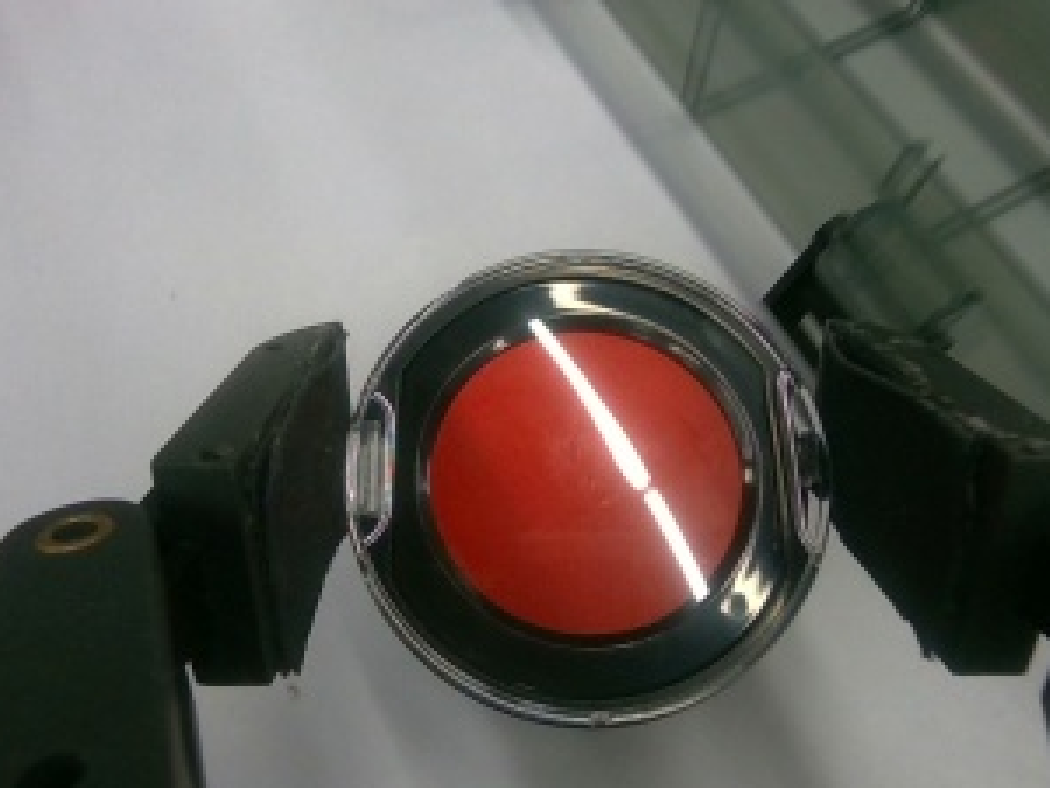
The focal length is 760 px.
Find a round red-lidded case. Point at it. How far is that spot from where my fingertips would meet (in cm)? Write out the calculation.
Where the fingertips would meet: at (587, 436), depth ~ 11.2 cm
Round red-lidded case: at (586, 485), depth ~ 8.8 cm
Forward = object depth - fingertip depth = 8.8 - 11.2 = -2.4 cm
Right of the fingertips ~ -0.2 cm
Down from the fingertips ~ 0.4 cm
Total distance = sqrt(forward**2 + right**2 + down**2) = sqrt((-2.4)**2 + (-0.2)**2 + 0.4**2) = 2.4 cm
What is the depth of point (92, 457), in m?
0.136
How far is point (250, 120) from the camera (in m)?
0.164
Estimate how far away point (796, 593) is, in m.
0.083
